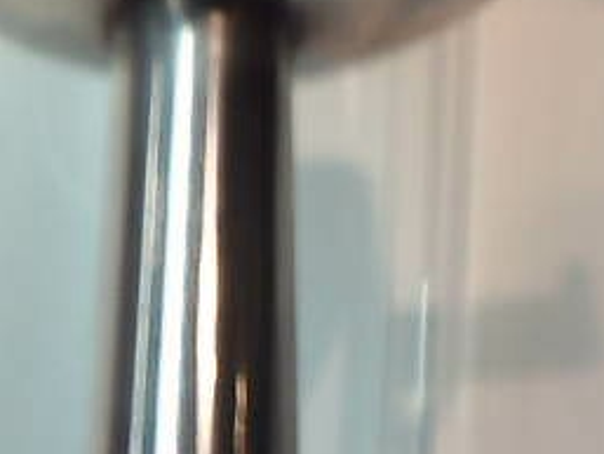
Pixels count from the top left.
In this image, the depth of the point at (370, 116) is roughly 24 cm.
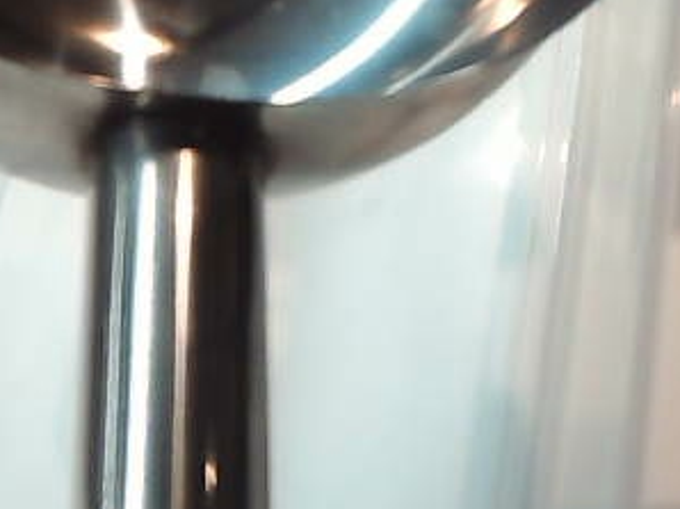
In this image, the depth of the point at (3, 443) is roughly 30 cm.
